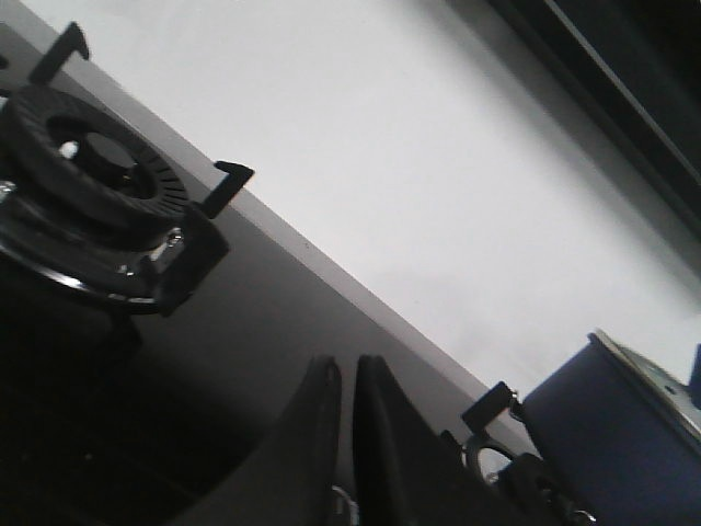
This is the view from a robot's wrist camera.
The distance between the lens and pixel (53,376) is 8.1 in.
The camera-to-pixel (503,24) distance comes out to 21.5 in.
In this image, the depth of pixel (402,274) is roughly 25.1 in.
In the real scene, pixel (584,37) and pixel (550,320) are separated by 13.2 in, point to point.
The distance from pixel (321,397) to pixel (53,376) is 6.3 in.
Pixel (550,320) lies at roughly 26.6 in from the camera.
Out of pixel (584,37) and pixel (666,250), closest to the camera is pixel (584,37).
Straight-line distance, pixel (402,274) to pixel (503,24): 11.3 in.
